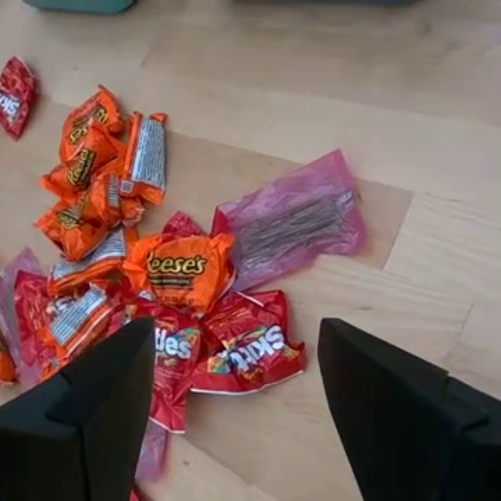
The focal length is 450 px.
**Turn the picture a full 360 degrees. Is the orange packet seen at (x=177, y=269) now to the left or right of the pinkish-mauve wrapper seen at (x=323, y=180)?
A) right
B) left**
B

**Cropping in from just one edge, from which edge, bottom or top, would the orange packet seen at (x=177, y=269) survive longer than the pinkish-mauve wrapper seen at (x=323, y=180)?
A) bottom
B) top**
B

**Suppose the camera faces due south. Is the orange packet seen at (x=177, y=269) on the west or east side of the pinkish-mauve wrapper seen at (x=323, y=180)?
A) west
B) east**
B

